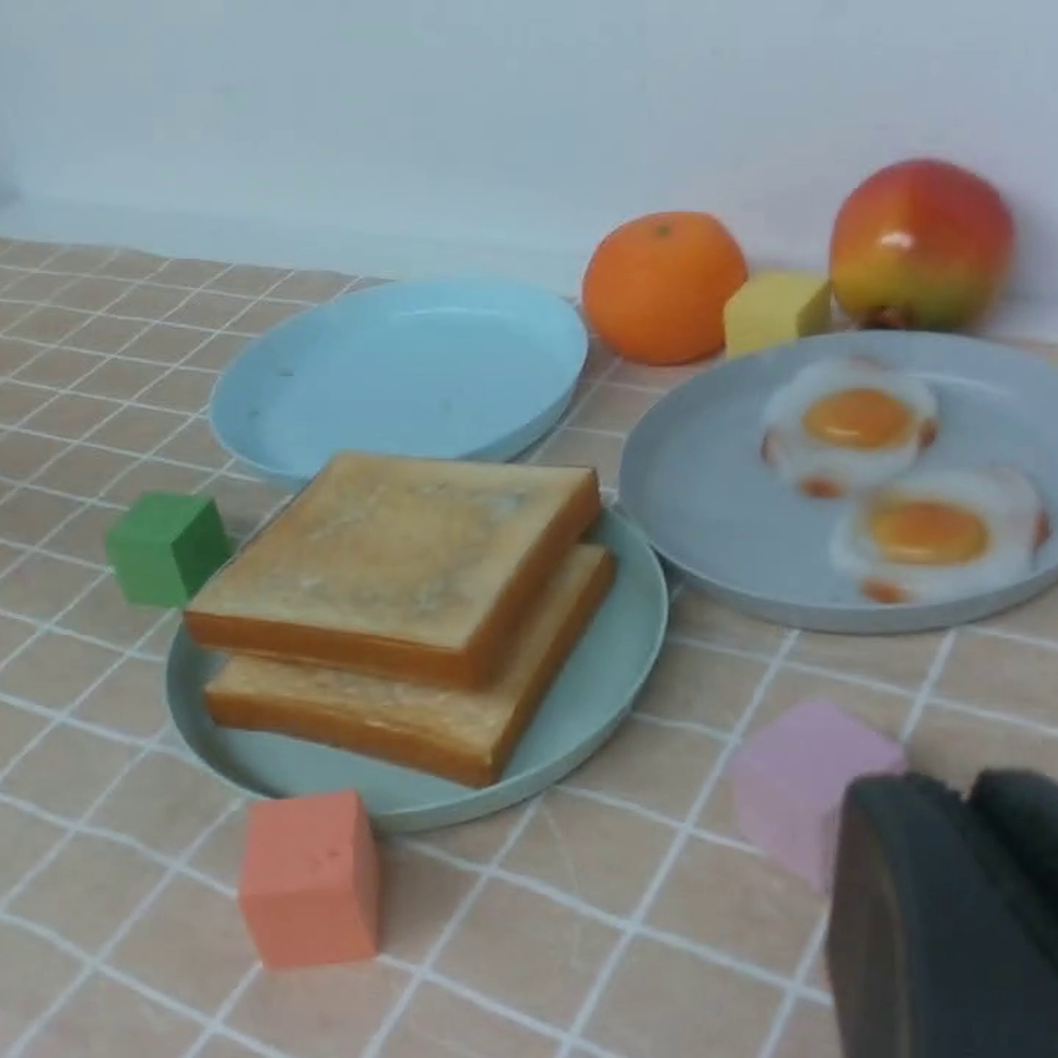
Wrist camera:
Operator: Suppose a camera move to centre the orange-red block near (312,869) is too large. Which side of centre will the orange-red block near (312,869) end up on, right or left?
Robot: right
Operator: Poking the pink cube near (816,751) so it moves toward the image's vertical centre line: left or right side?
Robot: right
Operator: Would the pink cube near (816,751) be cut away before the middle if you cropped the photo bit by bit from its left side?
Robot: no
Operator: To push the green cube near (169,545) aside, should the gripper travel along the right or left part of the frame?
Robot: left
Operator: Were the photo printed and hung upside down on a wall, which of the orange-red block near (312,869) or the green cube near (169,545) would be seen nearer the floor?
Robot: the green cube
